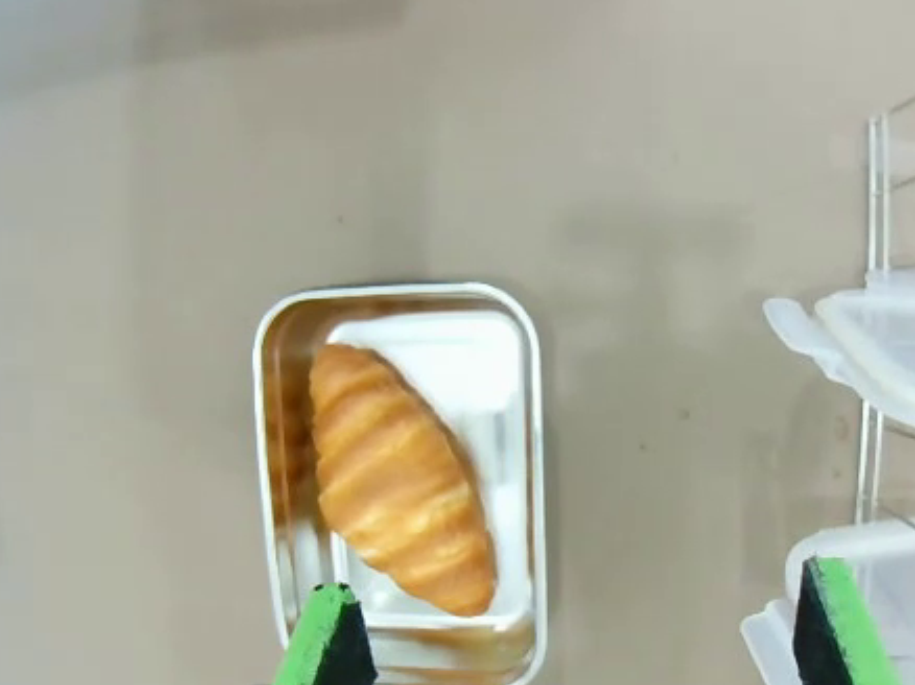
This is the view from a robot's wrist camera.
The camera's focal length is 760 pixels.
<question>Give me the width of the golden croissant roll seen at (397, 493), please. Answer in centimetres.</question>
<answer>6.8 centimetres</answer>
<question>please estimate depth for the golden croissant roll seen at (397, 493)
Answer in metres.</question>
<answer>0.330 metres</answer>
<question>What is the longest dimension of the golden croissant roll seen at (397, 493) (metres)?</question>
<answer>0.129 metres</answer>
